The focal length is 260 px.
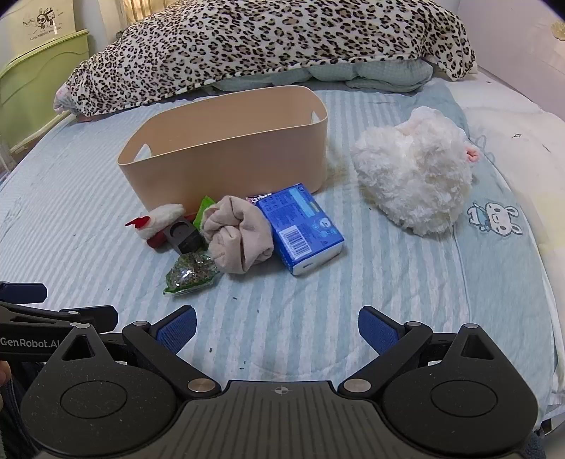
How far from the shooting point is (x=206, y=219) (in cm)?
27.9

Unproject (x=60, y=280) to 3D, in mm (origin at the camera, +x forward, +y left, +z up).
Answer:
(310, 349, -51)

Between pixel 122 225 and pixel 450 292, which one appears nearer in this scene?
pixel 450 292

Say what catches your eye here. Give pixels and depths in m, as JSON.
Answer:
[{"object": "blue tissue pack", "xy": [300, 226], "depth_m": 0.283}, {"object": "white-and-red plush toy", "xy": [159, 220], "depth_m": 0.307}, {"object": "dark cube", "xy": [184, 236], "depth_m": 0.291}, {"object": "crumpled beige cloth", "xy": [238, 234], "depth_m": 0.258}, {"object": "beige plastic bin", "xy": [226, 144], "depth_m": 0.279}, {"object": "fluffy white plush", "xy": [413, 169], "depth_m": 0.267}]

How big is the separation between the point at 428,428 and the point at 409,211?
0.287 metres

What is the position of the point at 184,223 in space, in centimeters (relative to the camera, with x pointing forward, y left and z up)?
(30.5, 11.6, 3.0)

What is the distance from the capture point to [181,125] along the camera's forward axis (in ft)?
1.405

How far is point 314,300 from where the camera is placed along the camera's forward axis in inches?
10.59

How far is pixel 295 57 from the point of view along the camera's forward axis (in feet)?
1.910

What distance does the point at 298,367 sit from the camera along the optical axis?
22.9 centimetres

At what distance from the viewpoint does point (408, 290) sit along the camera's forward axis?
0.263 meters

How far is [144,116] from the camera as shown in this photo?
0.667 metres

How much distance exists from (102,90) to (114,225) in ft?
2.327

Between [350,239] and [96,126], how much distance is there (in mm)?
952

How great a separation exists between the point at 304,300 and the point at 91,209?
0.427 meters

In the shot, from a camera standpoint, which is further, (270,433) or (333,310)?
(333,310)

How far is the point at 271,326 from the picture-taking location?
0.839ft
